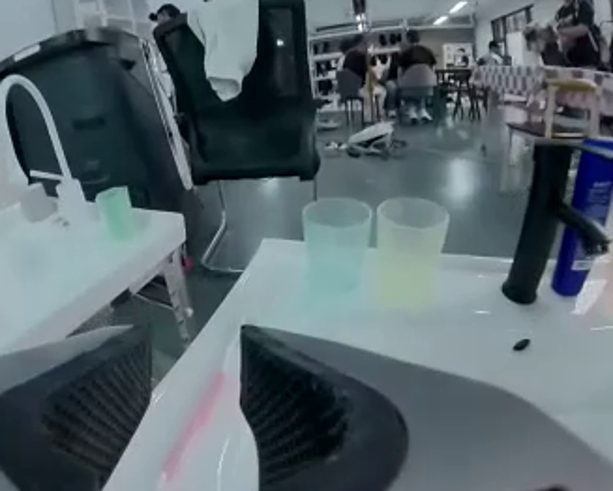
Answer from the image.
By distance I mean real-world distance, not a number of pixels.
straight-line distance the spot at (173, 130) to the spot at (233, 349):
1.130 m.
the toothbrush @ (197, 426) depth value:
0.217 m.
farther object (the spot at (139, 90) | the spot at (38, 302)):
The spot at (139, 90).
farther of the spot at (250, 280) and the spot at (173, 130):
The spot at (173, 130).
distance camera to the spot at (370, 182):
2.062 m.
the spot at (233, 349) camera range:
0.292 m.
the toothbrush @ (197, 426)–the spot at (250, 280) distance:
0.204 m.
